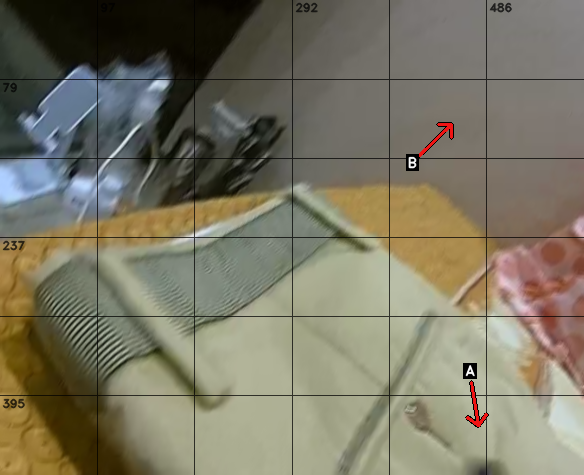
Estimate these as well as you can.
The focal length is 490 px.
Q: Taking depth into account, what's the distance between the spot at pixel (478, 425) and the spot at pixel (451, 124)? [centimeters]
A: approx 49.1 centimeters
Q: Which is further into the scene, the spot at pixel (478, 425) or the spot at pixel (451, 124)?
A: The spot at pixel (451, 124) is further away.
